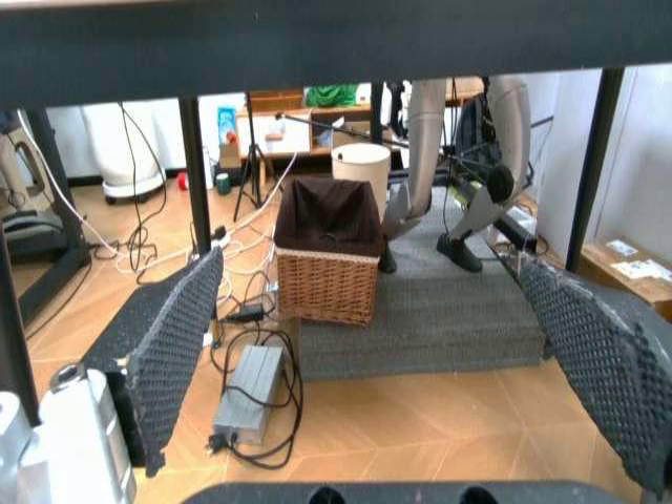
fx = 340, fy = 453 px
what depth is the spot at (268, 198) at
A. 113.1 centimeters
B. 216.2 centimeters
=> B.
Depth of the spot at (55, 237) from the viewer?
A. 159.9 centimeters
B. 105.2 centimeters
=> A.
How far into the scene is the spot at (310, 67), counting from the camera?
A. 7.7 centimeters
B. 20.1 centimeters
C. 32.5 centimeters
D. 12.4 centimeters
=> B.
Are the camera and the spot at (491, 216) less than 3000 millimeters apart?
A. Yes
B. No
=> A.
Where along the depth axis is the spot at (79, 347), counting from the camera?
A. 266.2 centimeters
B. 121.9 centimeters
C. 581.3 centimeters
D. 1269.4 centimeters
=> B.
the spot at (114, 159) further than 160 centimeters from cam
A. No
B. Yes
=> B.
